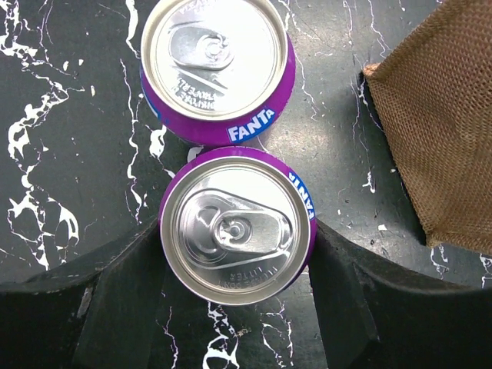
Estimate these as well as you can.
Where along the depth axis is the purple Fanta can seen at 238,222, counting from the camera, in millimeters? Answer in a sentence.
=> The z-distance from the camera to the purple Fanta can seen at 238,222 is 105 mm.
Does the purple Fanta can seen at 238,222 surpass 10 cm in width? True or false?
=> false
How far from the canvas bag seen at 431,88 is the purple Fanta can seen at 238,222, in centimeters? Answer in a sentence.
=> Between the purple Fanta can seen at 238,222 and the canvas bag seen at 431,88, the distance is 14.0 cm.
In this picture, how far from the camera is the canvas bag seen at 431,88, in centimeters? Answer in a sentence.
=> From the viewpoint of this photo, the canvas bag seen at 431,88 is 16.6 cm away.
